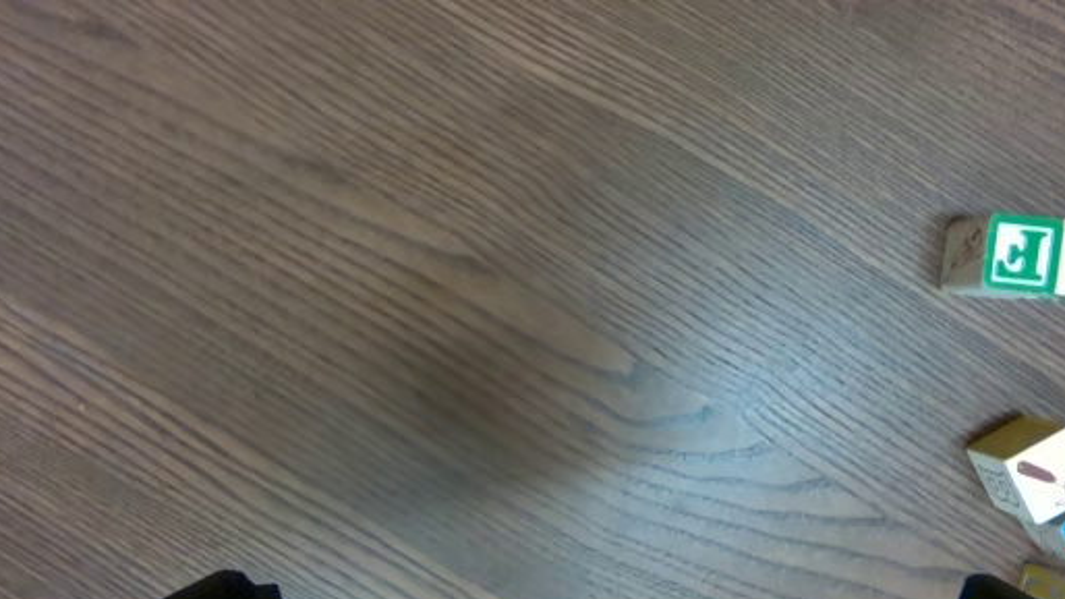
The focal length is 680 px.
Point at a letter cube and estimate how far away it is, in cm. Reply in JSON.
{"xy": [1030, 463], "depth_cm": 27.0}
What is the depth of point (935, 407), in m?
0.300
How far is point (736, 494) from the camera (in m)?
0.301
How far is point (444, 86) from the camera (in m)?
0.288
